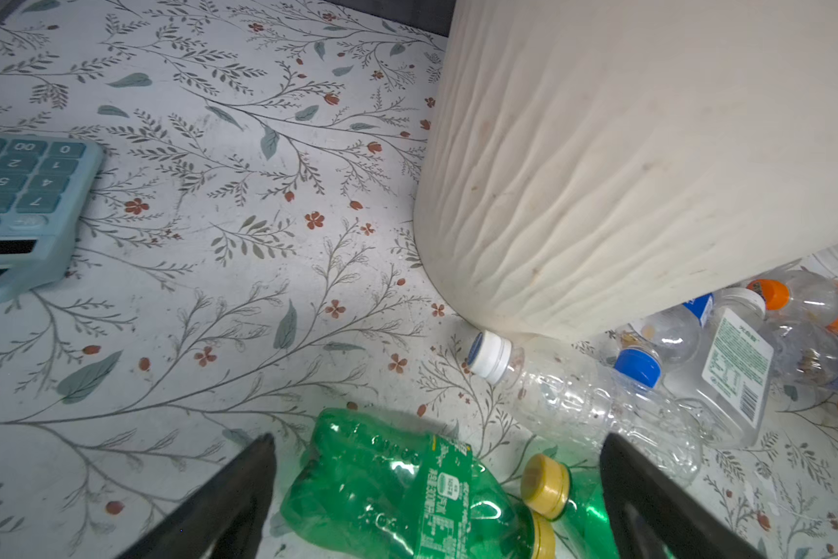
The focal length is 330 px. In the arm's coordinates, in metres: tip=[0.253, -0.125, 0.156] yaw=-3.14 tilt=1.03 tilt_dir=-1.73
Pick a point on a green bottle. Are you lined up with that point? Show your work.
Green bottle: at (398, 485)
Spot straight below the gripper: (383, 468)
Gap right in the image ≈ 0.009 m
Gap up in the image ≈ -0.008 m
Image right, in the arm's axes = (cos(yaw), sin(yaw)) = (cos(-3.14), sin(-3.14)) = (-1.000, -0.002)
Image up, in the arm's axes = (-sin(yaw), cos(yaw)) = (0.002, -1.000)
Move = gap right · image right + gap up · image up = 0.009 · (-1.000, -0.002) + (-0.008) · (0.002, -1.000) = (-0.009, 0.008) m
Target = tip + move = (0.253, -0.125) + (-0.009, 0.008) = (0.244, -0.117) m
Length of the move = √((-0.009)² + 0.008²) = 0.012 m
Lined up (within 0.02 m)? 0.012 < 0.02, so yes
